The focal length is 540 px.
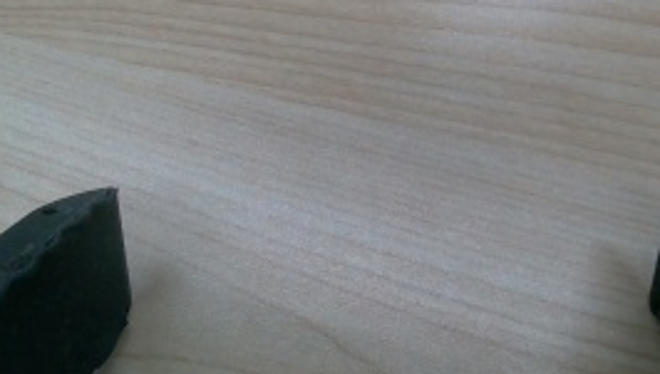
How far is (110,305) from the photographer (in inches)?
3.31

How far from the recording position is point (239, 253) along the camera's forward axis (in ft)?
0.337

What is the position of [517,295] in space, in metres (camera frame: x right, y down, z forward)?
(0.034, 0.020, 0.098)

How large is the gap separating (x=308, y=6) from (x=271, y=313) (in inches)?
2.86

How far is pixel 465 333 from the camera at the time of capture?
0.095 m

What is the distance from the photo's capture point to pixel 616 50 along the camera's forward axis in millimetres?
120

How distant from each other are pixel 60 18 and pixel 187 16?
30 mm

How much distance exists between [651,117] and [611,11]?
0.030 meters

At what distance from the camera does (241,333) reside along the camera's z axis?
97 millimetres

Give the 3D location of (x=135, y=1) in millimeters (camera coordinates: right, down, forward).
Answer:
(-47, -45, 129)

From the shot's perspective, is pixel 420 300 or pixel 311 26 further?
pixel 311 26

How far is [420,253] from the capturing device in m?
0.102

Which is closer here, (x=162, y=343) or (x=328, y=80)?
(x=162, y=343)

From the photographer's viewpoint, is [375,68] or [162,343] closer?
[162,343]

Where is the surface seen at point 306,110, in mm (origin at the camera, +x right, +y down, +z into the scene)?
(-5, -17, 116)

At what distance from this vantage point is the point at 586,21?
0.406 ft

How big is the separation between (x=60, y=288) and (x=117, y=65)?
0.218 feet

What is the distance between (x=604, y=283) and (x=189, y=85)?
9.3 centimetres

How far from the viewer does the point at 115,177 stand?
0.110 metres

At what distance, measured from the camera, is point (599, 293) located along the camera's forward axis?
98mm

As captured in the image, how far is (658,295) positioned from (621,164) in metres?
0.029
